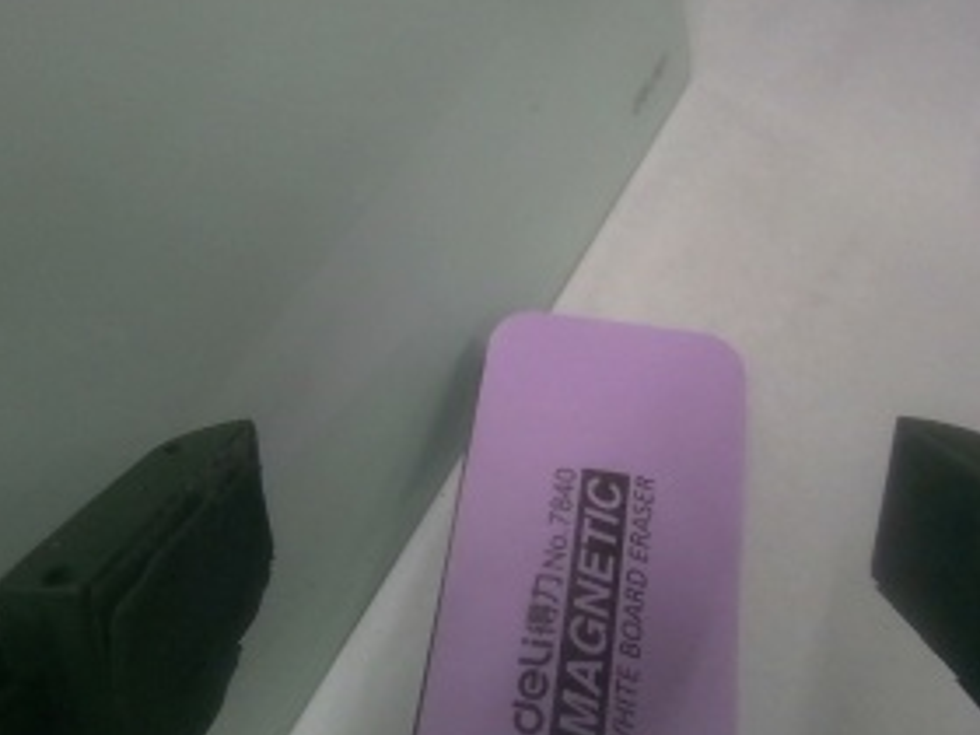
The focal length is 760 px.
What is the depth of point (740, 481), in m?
0.139
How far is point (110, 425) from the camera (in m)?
0.083
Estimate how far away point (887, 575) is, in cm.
9.1
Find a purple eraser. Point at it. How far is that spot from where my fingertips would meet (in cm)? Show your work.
Where the fingertips would meet: at (562, 460), depth ≈ 11.4 cm
Purple eraser: at (575, 708), depth ≈ 12.2 cm
Forward = object depth − fingertip depth = 12.2 − 11.4 = 0.8 cm
Right of the fingertips ≈ 0.3 cm
Down from the fingertips ≈ 4.1 cm
Distance = √(forward² + right² + down²) = √(0.8² + 0.3² + 4.1²) = 4.2 cm
